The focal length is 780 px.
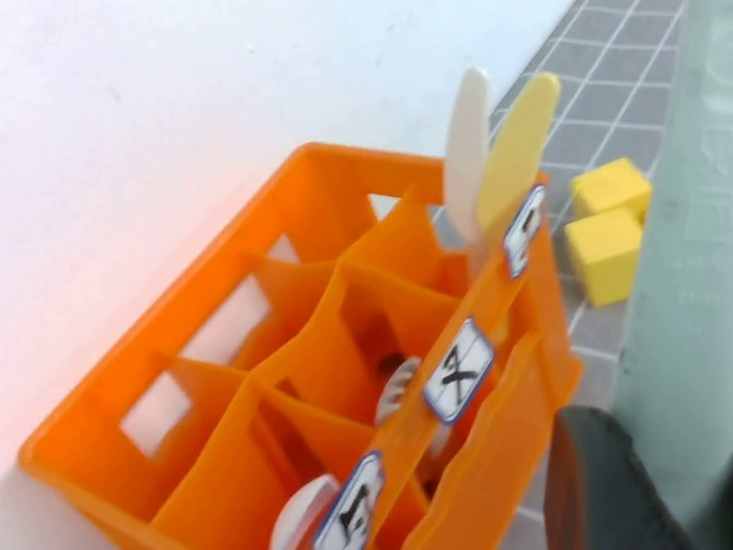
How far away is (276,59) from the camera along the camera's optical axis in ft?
1.329

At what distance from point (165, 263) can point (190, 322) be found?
39 millimetres

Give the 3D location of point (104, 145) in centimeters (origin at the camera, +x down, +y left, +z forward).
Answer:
(-5.4, 10.9, 32.9)

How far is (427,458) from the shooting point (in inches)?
11.44

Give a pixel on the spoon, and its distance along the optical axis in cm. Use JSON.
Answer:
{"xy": [703, 249], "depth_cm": 10.7}

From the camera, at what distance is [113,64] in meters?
0.326

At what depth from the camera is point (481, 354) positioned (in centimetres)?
29.3

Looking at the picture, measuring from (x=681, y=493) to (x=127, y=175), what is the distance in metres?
0.286

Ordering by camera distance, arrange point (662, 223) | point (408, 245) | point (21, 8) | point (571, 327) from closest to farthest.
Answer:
point (662, 223)
point (21, 8)
point (408, 245)
point (571, 327)

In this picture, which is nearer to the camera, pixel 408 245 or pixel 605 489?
pixel 605 489

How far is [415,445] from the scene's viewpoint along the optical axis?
0.879 ft

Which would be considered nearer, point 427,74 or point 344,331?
point 344,331

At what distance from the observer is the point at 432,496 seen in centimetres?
30.4

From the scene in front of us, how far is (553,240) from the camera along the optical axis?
1.684 feet

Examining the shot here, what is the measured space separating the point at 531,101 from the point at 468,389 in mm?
112

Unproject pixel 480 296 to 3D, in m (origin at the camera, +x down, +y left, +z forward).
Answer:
(0.008, -0.043, 0.292)

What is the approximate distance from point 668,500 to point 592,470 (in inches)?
0.88

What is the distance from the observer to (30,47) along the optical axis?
0.972 ft
